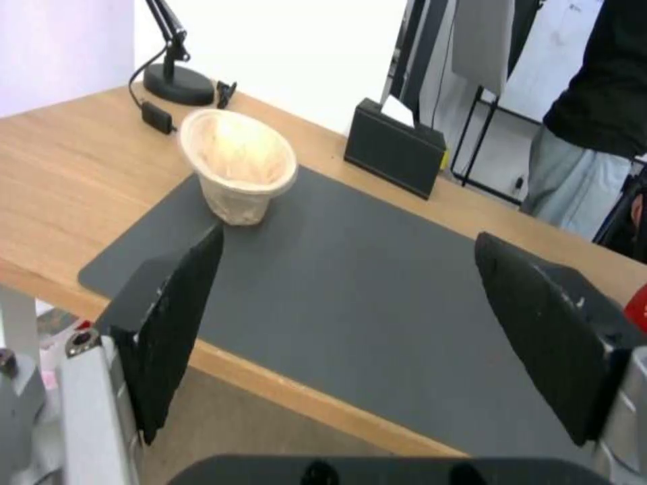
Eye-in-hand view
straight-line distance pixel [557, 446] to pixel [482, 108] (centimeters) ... 262.3
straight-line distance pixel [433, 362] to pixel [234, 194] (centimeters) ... 25.7
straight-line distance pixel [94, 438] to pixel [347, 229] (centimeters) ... 44.7
